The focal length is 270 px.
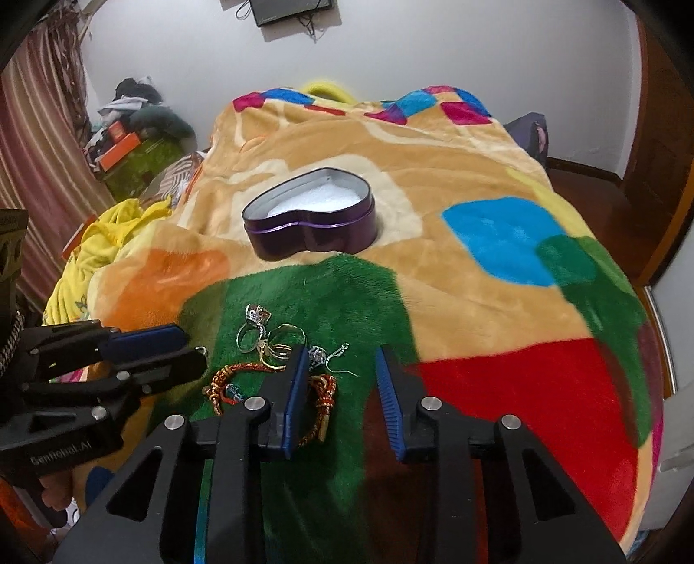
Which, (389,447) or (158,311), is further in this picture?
(158,311)

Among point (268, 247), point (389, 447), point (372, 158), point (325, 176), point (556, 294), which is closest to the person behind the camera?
point (389, 447)

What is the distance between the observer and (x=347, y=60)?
100.3 cm

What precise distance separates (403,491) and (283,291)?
0.438 ft

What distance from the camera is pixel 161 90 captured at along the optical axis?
1.11 meters

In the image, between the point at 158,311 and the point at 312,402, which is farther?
the point at 158,311

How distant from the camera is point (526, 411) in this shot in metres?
0.09

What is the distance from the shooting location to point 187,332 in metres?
0.16

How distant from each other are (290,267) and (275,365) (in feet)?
0.25

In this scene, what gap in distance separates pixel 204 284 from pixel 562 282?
0.837 feet

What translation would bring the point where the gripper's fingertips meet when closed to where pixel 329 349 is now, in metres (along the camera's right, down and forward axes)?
(-0.005, -0.004, 0.006)

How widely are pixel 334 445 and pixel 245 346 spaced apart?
78mm

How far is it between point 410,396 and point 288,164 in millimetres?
298

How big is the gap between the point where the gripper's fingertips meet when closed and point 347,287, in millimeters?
45

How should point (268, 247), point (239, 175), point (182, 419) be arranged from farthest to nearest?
1. point (239, 175)
2. point (268, 247)
3. point (182, 419)

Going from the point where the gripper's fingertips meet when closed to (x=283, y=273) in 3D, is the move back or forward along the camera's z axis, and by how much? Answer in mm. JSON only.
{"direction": "forward", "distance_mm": 56}

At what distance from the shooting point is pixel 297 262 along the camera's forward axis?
190 mm

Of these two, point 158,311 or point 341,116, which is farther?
point 341,116

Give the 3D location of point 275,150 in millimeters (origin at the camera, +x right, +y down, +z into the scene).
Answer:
(-84, -182, 320)

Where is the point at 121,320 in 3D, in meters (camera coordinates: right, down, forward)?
(-0.157, 0.024, 0.146)

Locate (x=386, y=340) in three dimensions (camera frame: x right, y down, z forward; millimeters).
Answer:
(24, 26, 129)

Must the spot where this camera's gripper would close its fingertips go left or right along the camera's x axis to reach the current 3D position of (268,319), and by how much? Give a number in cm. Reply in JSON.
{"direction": "left", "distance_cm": 4.3}

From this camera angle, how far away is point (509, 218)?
17.4 centimetres

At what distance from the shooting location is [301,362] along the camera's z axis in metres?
0.10

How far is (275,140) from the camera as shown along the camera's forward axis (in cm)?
33.3

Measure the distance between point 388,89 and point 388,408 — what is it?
4.922 ft

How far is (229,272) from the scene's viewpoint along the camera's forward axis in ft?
0.65
